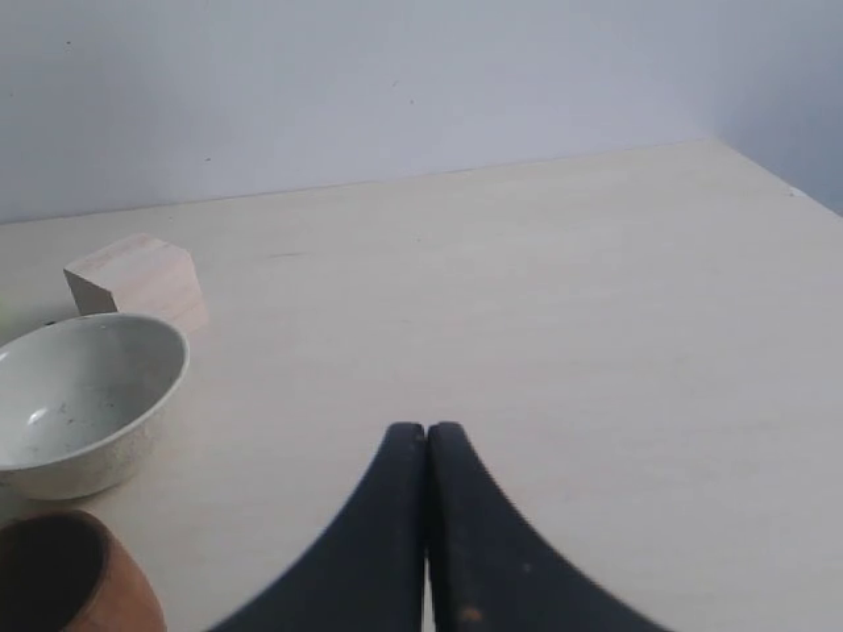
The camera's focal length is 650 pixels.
How far forward, along the gripper's axis, is the white bowl at (x=88, y=382) from the tips of the jaws? Use a full sentence.
The along-axis distance from the fingertips to the white bowl at (x=88, y=382) works out to 10.1 inches.
left/right distance from the fingertips to the white bowl at (x=88, y=382)
Use a full sentence.
To be in line with the white bowl at (x=88, y=382), the fingertips should slide 7.9 inches left.
